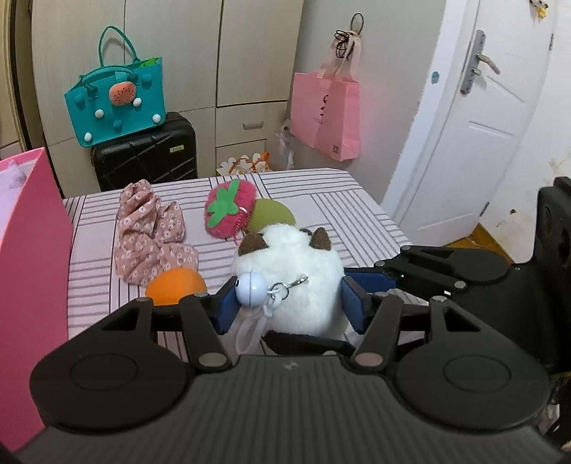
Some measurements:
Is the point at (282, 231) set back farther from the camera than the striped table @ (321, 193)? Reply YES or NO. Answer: NO
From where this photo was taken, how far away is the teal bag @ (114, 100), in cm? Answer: approximately 55.5 centimeters
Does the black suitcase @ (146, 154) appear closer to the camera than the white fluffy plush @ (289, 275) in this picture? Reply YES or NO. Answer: NO
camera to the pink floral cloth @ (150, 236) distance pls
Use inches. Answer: approximately 8.6 inches
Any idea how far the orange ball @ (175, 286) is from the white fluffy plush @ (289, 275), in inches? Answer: approximately 3.9 inches
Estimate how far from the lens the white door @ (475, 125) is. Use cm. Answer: approximately 72.4 centimeters
